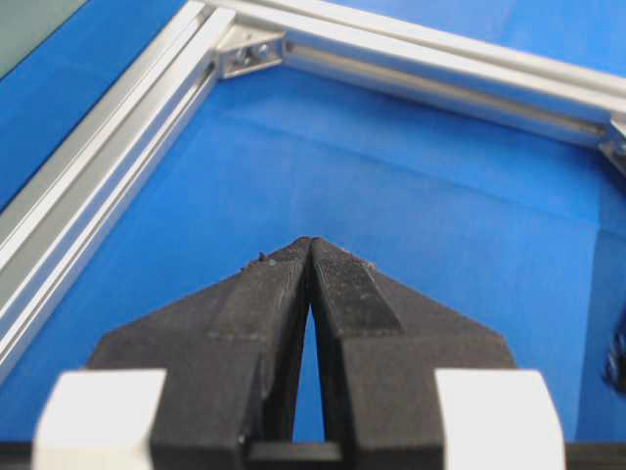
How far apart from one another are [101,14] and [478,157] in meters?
0.238

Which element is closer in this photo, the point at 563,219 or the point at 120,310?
the point at 120,310

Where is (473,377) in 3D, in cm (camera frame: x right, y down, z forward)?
(1.9, 1.6, 6.8)

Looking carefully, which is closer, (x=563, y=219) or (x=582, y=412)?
(x=582, y=412)

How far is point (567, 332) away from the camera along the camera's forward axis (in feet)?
0.842

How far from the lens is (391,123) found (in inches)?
12.93

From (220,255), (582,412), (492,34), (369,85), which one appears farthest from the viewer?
(492,34)

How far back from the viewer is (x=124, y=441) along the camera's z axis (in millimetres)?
61

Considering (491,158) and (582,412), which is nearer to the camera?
(582,412)

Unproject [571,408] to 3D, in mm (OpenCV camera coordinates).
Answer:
(103, 68, 237)

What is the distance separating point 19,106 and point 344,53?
0.566ft

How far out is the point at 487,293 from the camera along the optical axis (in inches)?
10.50

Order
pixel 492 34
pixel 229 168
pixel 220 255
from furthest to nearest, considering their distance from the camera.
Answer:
pixel 492 34 → pixel 229 168 → pixel 220 255

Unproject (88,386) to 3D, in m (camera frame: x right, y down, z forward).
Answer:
(-0.023, 0.017, 0.067)

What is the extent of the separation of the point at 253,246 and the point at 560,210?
14.8 centimetres

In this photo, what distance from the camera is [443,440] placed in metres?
0.061

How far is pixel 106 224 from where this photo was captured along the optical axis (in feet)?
0.892

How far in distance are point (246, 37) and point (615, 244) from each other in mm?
211

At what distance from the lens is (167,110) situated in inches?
11.94

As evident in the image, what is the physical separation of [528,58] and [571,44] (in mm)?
93

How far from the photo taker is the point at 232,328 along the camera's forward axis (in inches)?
3.17

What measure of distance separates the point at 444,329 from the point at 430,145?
253mm

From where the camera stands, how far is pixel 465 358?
2.79 inches
